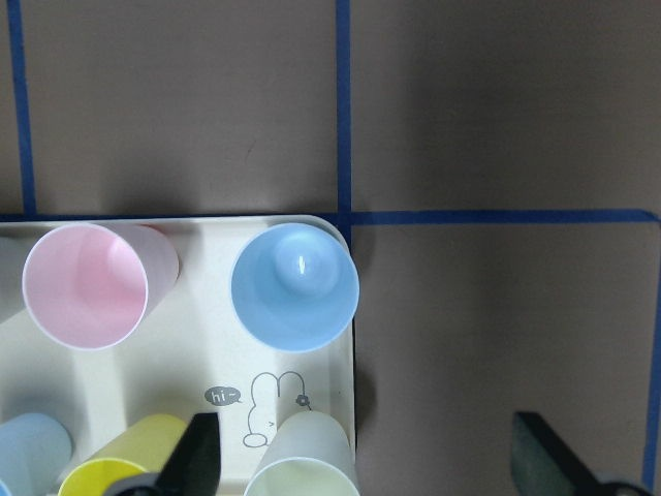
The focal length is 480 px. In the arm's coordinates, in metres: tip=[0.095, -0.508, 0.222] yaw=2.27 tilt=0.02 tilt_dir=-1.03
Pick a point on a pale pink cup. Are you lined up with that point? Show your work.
Pale pink cup: at (95, 278)
Spot straight below the gripper: (356, 294)
Gap right in the image ~ -0.185 m
Gap up in the image ~ 0.021 m
Image right, in the arm's axes = (cos(yaw), sin(yaw)) = (cos(2.27), sin(2.27)) = (-0.644, 0.765)
Image up, in the arm's axes = (-sin(yaw), cos(yaw)) = (-0.765, -0.644)
Move = gap right * image right + gap up * image up = -0.185 * (-0.644, 0.765) + 0.021 * (-0.765, -0.644) = (0.103, -0.155) m
New position = tip + move = (0.095, -0.508) + (0.103, -0.155) = (0.198, -0.663) m
Distance to move = sqrt(0.103**2 + (-0.155)**2) = 0.186 m
Lined up (within 0.02 m)? 0.186 >= 0.02, so no
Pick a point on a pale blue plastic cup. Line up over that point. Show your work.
Pale blue plastic cup: at (35, 443)
Spot straight below the gripper: (356, 294)
Gap right in the image ~ -0.238 m
Gap up in the image ~ -0.101 m
Image right, in the arm's axes = (cos(yaw), sin(yaw)) = (cos(2.27), sin(2.27)) = (-0.644, 0.765)
Image up, in the arm's axes = (-sin(yaw), cos(yaw)) = (-0.765, -0.644)
Move = gap right * image right + gap up * image up = -0.238 * (-0.644, 0.765) + (-0.101) * (-0.765, -0.644) = (0.231, -0.117) m
New position = tip + move = (0.095, -0.508) + (0.231, -0.117) = (0.326, -0.625) m
Distance to move = sqrt(0.231**2 + (-0.117)**2) = 0.259 m
Lined up to begin with (within 0.02 m)? 0.259 >= 0.02, so no
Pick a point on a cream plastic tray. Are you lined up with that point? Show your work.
Cream plastic tray: at (191, 361)
Spot straight below the gripper: (356, 294)
Gap right in the image ~ -0.131 m
Gap up in the image ~ -0.052 m
Image right, in the arm's axes = (cos(yaw), sin(yaw)) = (cos(2.27), sin(2.27)) = (-0.644, 0.765)
Image up, in the arm's axes = (-sin(yaw), cos(yaw)) = (-0.765, -0.644)
Move = gap right * image right + gap up * image up = -0.131 * (-0.644, 0.765) + (-0.052) * (-0.765, -0.644) = (0.124, -0.067) m
New position = tip + move = (0.095, -0.508) + (0.124, -0.067) = (0.219, -0.575) m
Distance to move = sqrt(0.124**2 + (-0.067)**2) = 0.141 m
Lined up (within 0.02 m)? 0.141 >= 0.02, so no
